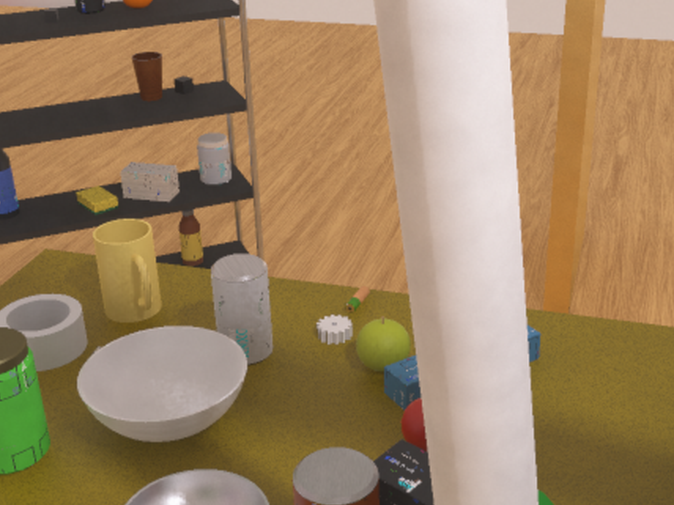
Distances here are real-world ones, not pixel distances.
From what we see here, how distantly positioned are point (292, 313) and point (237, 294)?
167 millimetres

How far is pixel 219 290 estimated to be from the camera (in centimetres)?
115.6

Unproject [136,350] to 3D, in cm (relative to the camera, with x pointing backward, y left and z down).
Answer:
(-115.7, 23.2, 11.3)

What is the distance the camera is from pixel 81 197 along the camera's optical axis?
7.796ft

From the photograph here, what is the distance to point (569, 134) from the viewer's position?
251.4 centimetres

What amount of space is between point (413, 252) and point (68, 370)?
72.8 centimetres

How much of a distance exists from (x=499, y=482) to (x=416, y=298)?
0.139 metres

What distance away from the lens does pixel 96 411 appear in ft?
3.362

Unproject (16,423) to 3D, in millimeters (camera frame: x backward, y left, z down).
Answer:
(-1010, 323, 173)

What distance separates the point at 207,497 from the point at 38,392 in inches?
8.38

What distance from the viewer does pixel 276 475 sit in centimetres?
102.1

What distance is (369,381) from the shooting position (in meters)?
1.163

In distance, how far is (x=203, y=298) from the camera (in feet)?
4.424

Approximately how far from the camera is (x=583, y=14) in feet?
7.774

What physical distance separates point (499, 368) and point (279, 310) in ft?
2.375

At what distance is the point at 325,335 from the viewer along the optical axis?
123.8 centimetres

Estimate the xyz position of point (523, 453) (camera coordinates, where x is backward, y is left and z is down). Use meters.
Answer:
(-0.647, -0.121, 0.131)
